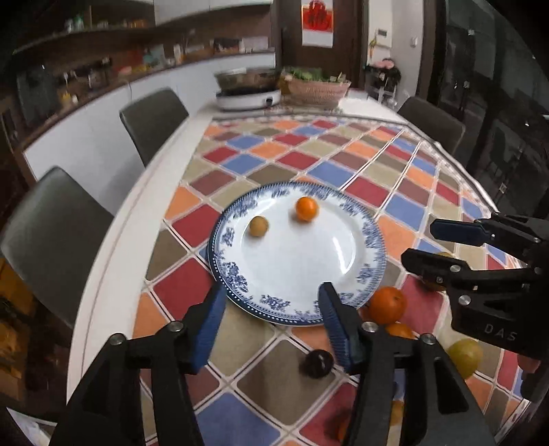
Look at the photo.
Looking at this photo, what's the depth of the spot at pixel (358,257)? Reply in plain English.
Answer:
Its depth is about 0.237 m.
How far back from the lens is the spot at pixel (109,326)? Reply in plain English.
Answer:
Maybe 0.185 m.
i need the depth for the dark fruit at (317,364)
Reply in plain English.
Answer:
I'd estimate 0.150 m.
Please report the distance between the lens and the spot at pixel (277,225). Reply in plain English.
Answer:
The depth is 0.278 m.
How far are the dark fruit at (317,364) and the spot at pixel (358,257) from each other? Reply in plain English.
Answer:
Somewhere around 0.135 m.
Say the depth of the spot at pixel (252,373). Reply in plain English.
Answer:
About 0.164 m from the camera.
